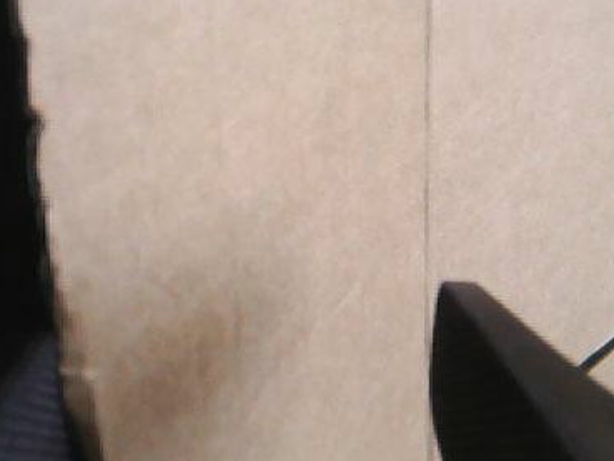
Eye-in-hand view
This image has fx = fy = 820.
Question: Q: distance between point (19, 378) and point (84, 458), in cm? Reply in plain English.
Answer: Measured point to point, point (19, 378) and point (84, 458) are 3.0 cm apart.

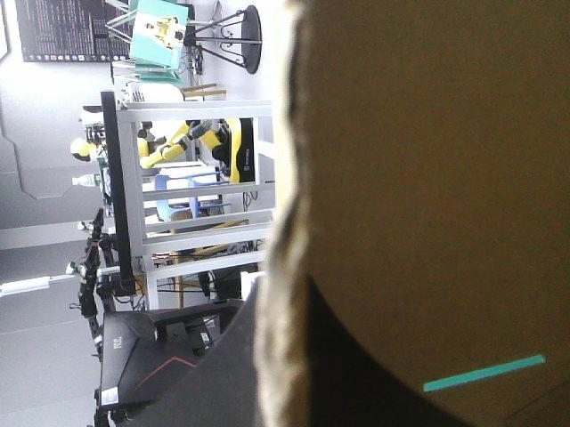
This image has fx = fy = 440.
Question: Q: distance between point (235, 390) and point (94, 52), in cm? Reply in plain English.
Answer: Measured point to point, point (235, 390) and point (94, 52) are 487.6 cm apart.

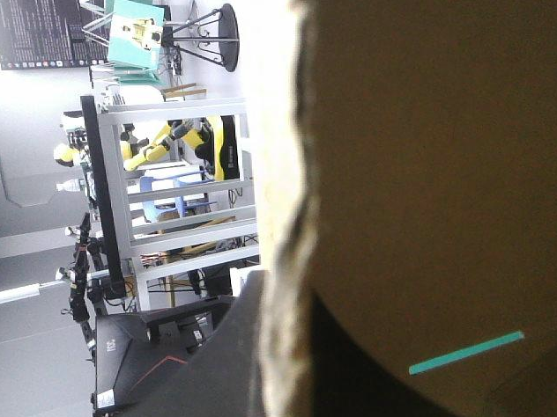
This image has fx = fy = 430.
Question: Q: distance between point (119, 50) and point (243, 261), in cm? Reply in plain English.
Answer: Measured point to point, point (119, 50) and point (243, 261) are 205.3 cm apart.

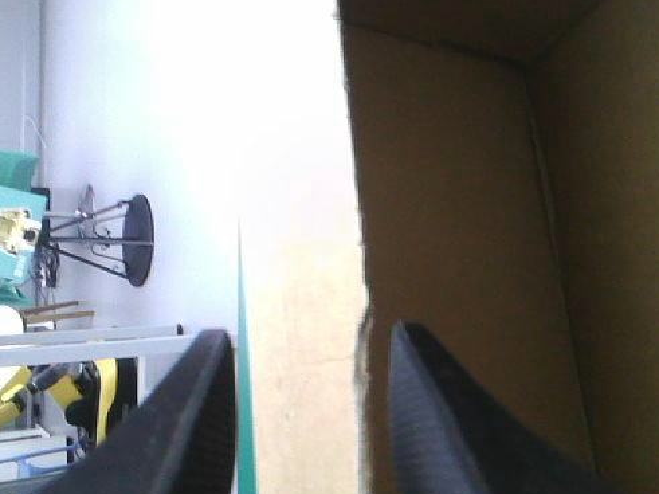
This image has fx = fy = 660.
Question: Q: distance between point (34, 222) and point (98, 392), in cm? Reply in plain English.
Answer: Measured point to point, point (34, 222) and point (98, 392) are 158.5 cm apart.

